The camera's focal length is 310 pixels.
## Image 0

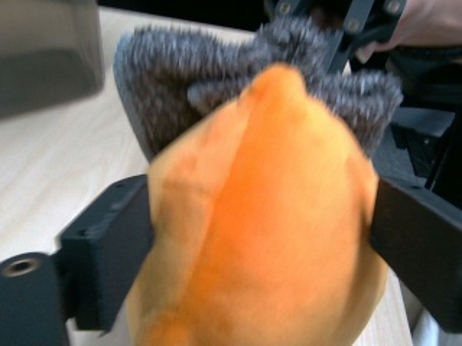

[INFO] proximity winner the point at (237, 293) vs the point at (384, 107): The point at (237, 293)
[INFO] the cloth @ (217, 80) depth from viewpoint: 12.5 cm
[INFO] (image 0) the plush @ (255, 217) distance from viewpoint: 8.4 cm
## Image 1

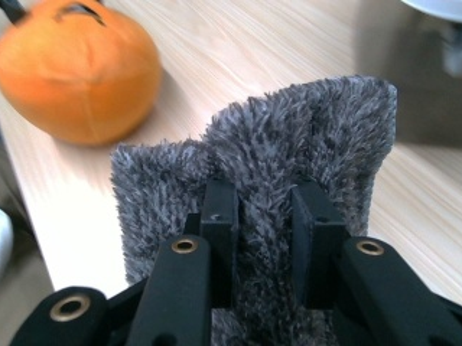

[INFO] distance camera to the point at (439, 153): 27.0 cm
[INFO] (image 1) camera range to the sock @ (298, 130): 9.3 cm
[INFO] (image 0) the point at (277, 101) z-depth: 9.0 cm
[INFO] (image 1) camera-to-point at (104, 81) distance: 21.3 cm
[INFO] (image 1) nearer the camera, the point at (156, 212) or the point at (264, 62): The point at (156, 212)
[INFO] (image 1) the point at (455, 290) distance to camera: 20.3 cm
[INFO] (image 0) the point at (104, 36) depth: 40.7 cm
